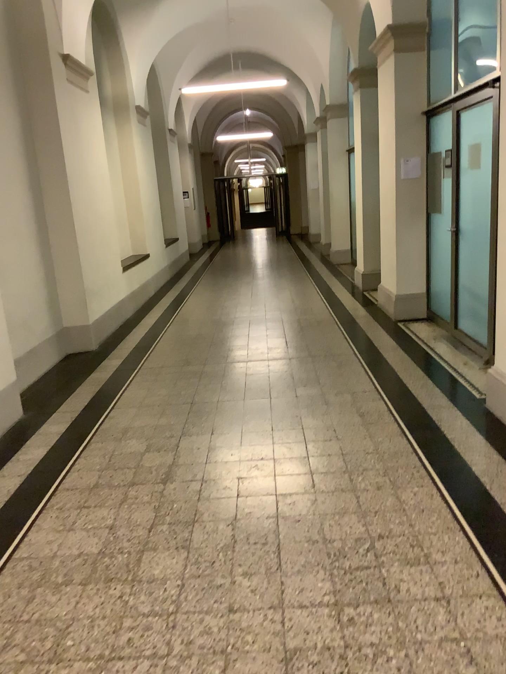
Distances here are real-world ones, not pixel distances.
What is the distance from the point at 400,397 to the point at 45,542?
2.54 meters

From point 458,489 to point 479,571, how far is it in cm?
61

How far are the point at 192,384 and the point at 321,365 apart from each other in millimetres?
1128

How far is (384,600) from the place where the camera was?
209 cm

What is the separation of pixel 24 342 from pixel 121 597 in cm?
317

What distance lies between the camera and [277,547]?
2.45 meters

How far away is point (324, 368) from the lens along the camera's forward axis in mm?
4805

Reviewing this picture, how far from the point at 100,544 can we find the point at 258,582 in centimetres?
79

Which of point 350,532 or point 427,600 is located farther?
point 350,532

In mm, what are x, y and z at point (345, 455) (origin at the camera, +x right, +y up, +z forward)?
(541, -730, 3250)

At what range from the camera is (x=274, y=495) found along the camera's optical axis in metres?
2.88

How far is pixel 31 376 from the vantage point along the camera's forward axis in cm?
463

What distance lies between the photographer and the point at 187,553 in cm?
246

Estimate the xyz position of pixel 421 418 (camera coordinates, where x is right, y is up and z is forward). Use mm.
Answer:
(1112, -584, 3674)

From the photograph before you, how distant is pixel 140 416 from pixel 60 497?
1.12m

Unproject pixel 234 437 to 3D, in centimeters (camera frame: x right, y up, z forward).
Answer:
(-11, -69, 362)

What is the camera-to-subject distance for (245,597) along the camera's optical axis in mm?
2158

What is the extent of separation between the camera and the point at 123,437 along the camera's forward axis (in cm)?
373

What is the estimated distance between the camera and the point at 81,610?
84.9 inches
